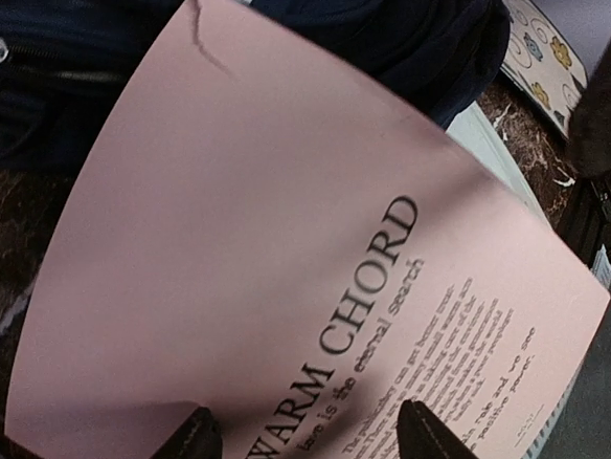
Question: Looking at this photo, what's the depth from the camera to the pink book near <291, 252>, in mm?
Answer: That's 97 mm.

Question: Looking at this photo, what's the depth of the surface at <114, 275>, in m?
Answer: Looks like 0.085 m.

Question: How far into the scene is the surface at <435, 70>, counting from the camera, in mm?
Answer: The depth is 130 mm.

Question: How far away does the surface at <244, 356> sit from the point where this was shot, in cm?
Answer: Roughly 9.4 cm from the viewpoint.

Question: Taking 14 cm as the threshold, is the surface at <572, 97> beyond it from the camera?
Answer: yes

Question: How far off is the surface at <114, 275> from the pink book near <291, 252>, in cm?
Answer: ~4.8 cm

